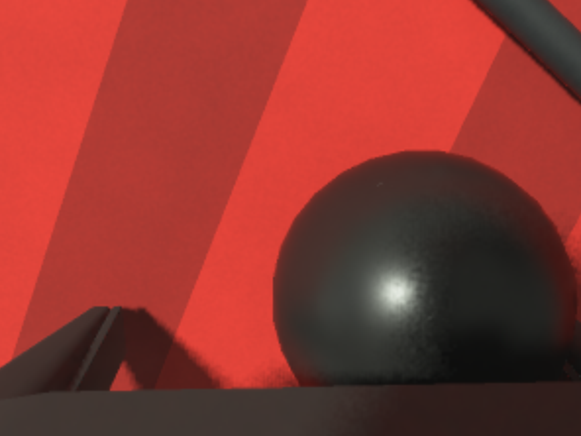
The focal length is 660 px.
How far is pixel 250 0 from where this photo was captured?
0.105 meters

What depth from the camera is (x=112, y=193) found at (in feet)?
0.375

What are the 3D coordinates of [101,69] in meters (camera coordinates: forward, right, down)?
(0.108, -0.031, -0.024)

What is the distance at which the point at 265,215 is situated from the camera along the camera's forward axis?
0.116 m

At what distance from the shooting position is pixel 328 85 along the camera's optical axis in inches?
4.29

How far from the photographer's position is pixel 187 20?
10.6 centimetres

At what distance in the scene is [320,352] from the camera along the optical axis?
0.082 metres

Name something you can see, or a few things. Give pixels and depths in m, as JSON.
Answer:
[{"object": "ball", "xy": [422, 279], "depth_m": 0.076}]

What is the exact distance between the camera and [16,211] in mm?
115

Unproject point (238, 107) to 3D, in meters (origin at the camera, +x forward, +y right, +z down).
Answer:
(0.110, -0.009, -0.018)

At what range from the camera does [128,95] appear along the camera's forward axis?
10.9cm
